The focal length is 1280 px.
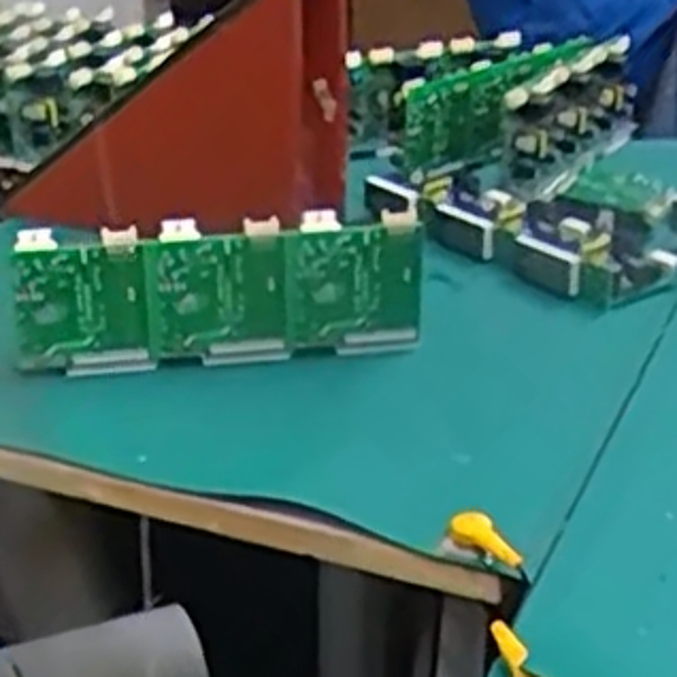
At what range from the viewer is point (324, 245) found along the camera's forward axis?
65.7 cm

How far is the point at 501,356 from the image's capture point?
732mm

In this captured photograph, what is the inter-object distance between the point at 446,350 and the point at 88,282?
8.90 inches

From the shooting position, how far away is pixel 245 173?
32.23 inches

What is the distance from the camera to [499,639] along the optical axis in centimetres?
42.6

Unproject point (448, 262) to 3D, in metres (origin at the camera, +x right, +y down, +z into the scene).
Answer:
(0.066, -0.045, 0.783)

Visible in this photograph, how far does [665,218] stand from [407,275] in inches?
9.02

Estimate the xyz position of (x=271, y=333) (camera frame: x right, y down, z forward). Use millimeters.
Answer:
(-35, -3, 668)

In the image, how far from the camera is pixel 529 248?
2.562ft

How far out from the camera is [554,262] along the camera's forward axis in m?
0.769

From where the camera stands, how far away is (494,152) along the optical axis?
920 millimetres

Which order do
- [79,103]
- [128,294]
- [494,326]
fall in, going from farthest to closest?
[79,103], [494,326], [128,294]

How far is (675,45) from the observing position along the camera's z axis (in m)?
1.814

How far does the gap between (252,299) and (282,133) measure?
6.44 inches

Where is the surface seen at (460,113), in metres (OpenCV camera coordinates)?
(0.088, -0.161, 0.941)

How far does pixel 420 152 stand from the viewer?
36.13 inches

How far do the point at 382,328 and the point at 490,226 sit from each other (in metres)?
0.157

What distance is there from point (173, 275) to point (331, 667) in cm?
22.5

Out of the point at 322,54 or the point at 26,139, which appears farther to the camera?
the point at 26,139

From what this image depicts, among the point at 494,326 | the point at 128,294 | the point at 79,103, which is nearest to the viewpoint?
the point at 128,294

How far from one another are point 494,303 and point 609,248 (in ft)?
0.297

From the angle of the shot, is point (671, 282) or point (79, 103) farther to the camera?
point (79, 103)

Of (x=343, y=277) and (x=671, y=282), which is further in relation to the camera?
(x=671, y=282)
